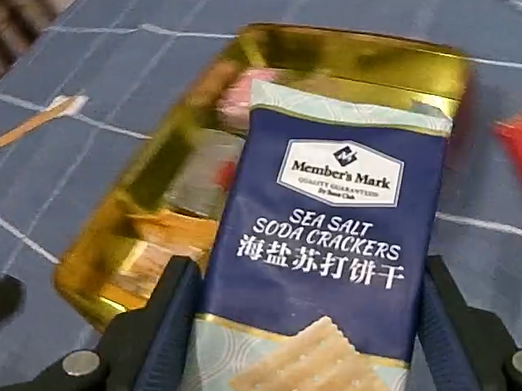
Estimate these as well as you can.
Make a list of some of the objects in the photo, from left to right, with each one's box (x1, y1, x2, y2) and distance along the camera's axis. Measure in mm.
- gold box: [54, 24, 470, 329], 325 mm
- clear plastic packet: [163, 129, 244, 220], 301 mm

